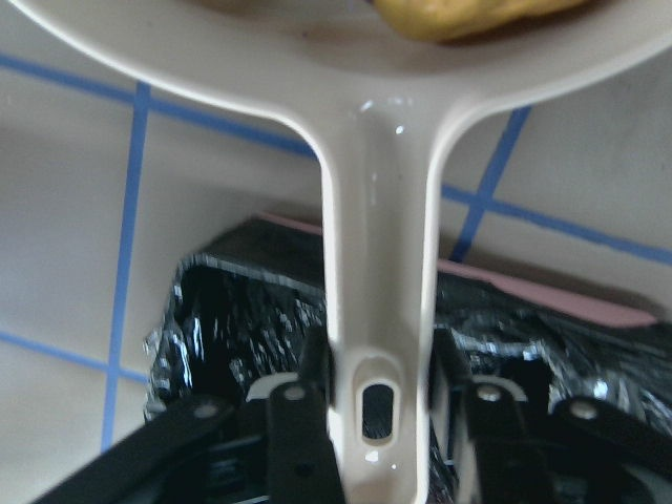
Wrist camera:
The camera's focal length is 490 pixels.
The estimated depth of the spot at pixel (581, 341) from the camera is 25.5 cm.
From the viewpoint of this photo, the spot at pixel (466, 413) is 10.1 cm away.
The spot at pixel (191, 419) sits 9.8 cm from the camera.
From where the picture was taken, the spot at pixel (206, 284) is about 29.8 cm away.
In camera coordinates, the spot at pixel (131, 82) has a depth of 32.4 cm.
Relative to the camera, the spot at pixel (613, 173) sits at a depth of 30.9 cm.
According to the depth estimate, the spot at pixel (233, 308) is 31.1 cm from the camera.
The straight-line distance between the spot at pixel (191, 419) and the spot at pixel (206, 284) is 20.7 cm.
